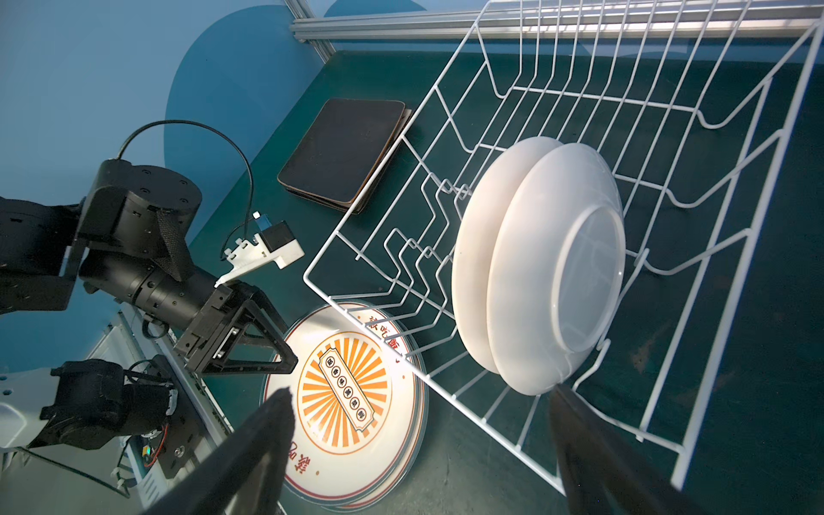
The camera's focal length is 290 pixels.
(1) Left/right offset of the orange sunburst near (348, 392) with respect to the end effector?
(a) right 7.9 centimeters
(b) left 7.9 centimeters
Solution: (b)
(2) If the gripper moves 30 centimeters in the direction it points, is it still short of the orange sunburst near (348, 392), or not?
(a) No
(b) Yes
Solution: (a)
